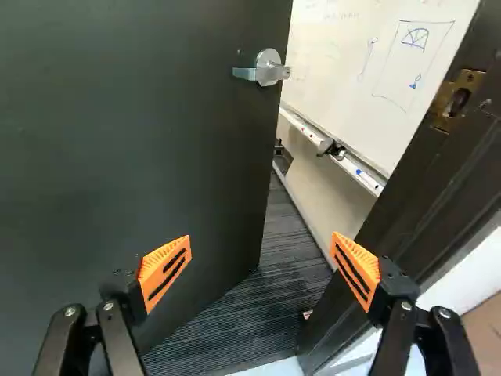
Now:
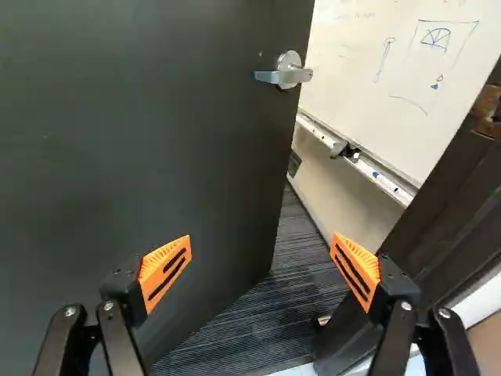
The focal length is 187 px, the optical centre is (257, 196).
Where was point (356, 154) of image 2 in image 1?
[341, 152]
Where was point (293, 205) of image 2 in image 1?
[283, 203]
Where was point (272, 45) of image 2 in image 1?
[251, 43]
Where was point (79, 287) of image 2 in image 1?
[57, 279]
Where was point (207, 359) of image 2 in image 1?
[192, 353]
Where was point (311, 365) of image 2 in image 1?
[295, 358]
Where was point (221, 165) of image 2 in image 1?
[202, 160]
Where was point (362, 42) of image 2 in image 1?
[347, 42]
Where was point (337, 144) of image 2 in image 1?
[324, 142]
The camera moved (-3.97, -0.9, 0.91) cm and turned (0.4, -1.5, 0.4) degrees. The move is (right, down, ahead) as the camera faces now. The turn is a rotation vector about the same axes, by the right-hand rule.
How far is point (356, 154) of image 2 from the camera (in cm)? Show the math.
Same point in image 1: (341, 152)
Lens distortion: small
With the camera's turn undone = (341, 152) rotated by (-0.4, 1.5, -0.4) degrees = (347, 152)
Disparity in x = 347 - 356 = -9 px, too small to triangulate
Depth by eye ~ 85.5 cm
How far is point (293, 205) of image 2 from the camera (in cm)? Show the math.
Same point in image 1: (283, 203)
Lens distortion: small
With the camera's turn undone = (283, 203) rotated by (-0.4, 1.5, -0.4) degrees = (288, 204)
Disparity in x = 288 - 293 = -5 px, too small to triangulate
Depth by eye ~ 162.2 cm
